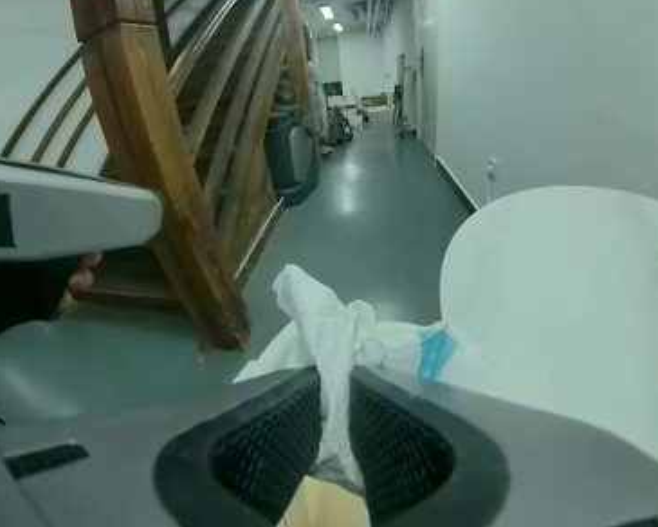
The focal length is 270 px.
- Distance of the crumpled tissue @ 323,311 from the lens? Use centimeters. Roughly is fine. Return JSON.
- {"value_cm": 12}
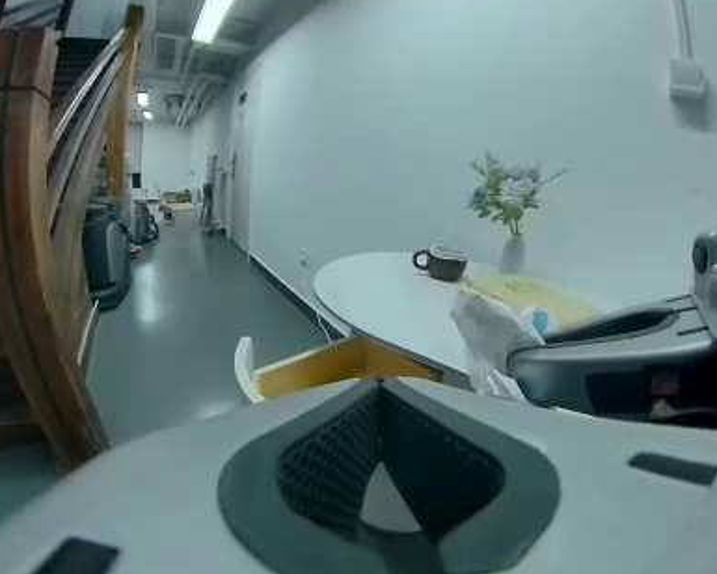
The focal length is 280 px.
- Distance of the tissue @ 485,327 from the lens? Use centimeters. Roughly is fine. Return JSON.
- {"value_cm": 15}
